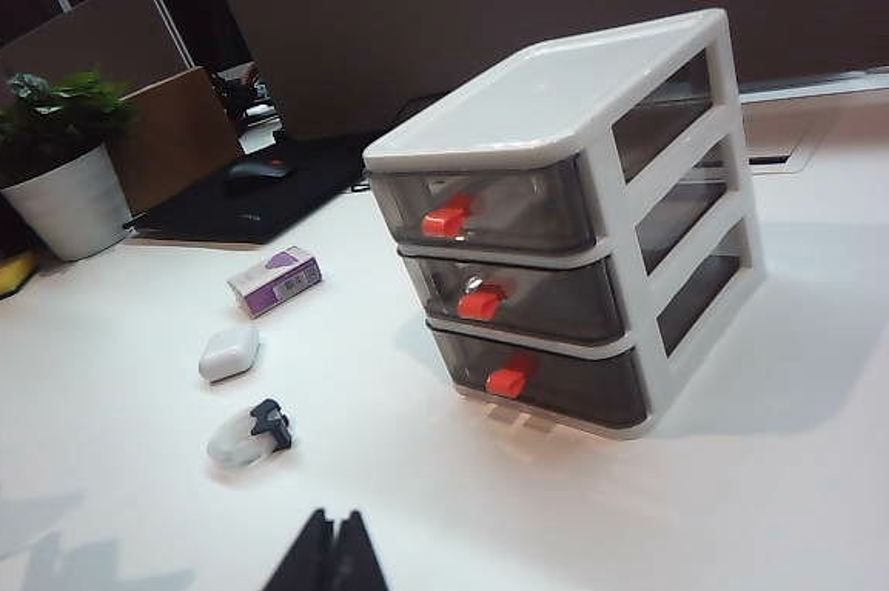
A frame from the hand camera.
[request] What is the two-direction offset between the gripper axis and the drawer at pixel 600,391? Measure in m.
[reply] 0.098 meters to the right, 0.145 meters down
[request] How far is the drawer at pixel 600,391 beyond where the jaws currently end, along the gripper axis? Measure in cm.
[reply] 19.5 centimeters
